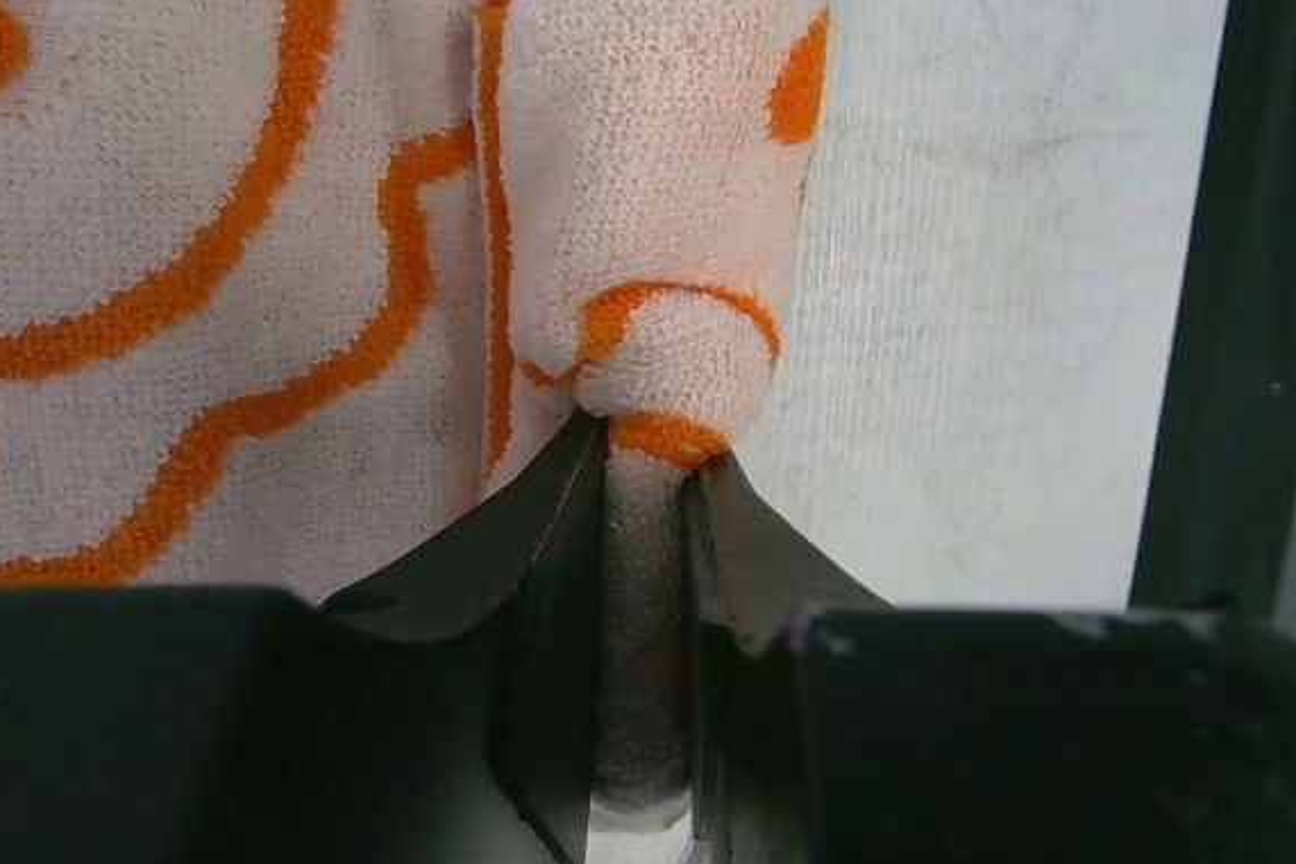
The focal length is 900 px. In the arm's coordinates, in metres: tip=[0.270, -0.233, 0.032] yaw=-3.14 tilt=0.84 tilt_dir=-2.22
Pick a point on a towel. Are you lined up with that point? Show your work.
Towel: pixel (321, 209)
Spot straight below the gripper: (585, 401)
Error right in the image ≈ -0.044 m
Error up in the image ≈ 0.039 m
Image right, in the arm's axes = (cos(yaw), sin(yaw)) = (cos(-3.14), sin(-3.14)) = (-1.000, -0.002)
Image up, in the arm's axes = (-sin(yaw), cos(yaw)) = (0.002, -1.000)
Move = error right * image right + error up * image up = -0.044 * (-1.000, -0.002) + 0.039 * (0.002, -1.000) = (0.044, -0.039) m
New position = tip + move = (0.270, -0.233) + (0.044, -0.039) = (0.314, -0.272) m
Distance to move = sqrt(0.044^2 + (-0.039)^2) = 0.059 m
Lined up (within 0.02 m)? 0.059 >= 0.02, so no
